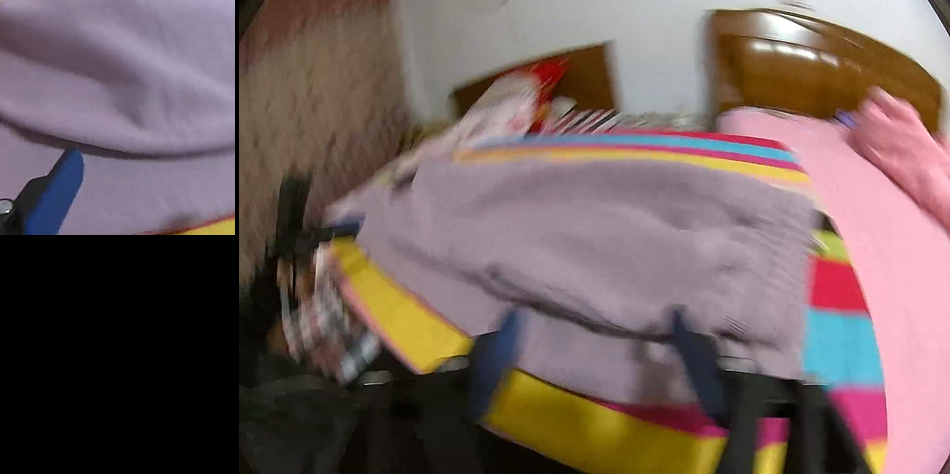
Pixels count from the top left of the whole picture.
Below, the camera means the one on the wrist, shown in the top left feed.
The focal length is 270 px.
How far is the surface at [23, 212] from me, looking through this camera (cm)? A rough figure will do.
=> 8
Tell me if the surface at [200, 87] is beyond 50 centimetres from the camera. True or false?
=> false
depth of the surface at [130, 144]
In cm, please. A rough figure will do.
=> 20
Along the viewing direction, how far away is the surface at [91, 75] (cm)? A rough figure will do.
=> 23
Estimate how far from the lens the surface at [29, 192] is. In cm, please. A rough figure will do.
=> 9
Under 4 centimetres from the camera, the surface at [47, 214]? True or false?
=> false
